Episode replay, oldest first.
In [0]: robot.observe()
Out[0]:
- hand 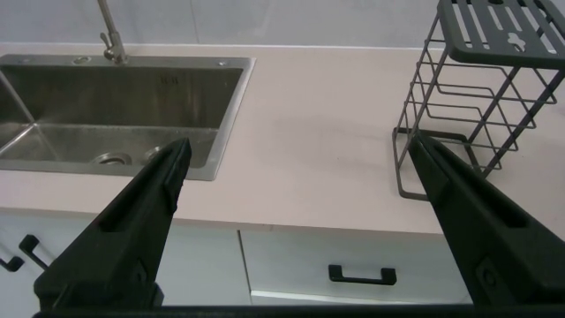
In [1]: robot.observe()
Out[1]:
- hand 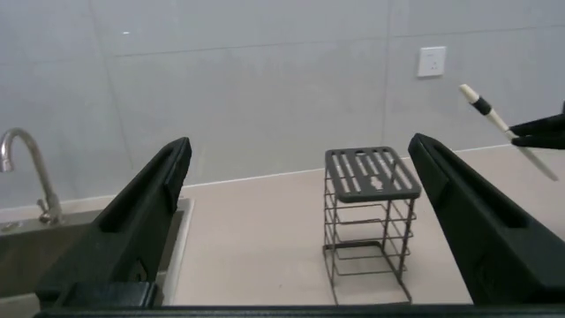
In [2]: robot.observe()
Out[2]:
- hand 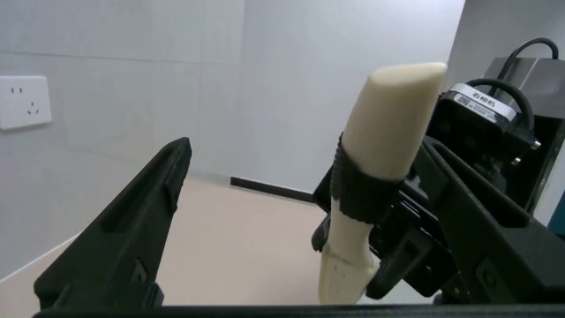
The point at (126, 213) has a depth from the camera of 8.6 cm.
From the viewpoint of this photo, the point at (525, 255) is 7.0 cm away.
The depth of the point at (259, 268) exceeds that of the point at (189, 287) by 8.8 cm.
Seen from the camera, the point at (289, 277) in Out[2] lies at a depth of 64.0 cm.
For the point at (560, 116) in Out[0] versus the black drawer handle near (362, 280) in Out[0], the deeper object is the point at (560, 116) in Out[0].
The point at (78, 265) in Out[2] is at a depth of 6.9 cm.
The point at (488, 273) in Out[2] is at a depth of 8.0 cm.
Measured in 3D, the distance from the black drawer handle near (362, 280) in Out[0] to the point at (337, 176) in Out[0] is 17.0 cm.
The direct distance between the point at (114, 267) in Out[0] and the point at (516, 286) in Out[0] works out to 9.8 cm.
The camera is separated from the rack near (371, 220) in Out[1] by 64.6 cm.
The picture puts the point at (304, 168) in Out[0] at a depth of 41.5 cm.
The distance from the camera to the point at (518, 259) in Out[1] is 7.0 cm.
